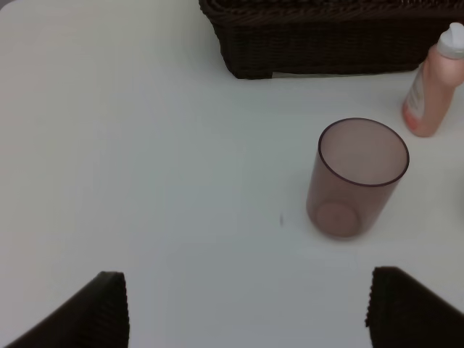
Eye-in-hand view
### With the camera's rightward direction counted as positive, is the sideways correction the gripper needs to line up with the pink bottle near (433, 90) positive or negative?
Positive.

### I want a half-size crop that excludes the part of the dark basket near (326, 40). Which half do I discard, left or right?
Right.

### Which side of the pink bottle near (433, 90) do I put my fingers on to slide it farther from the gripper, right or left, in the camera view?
Left.

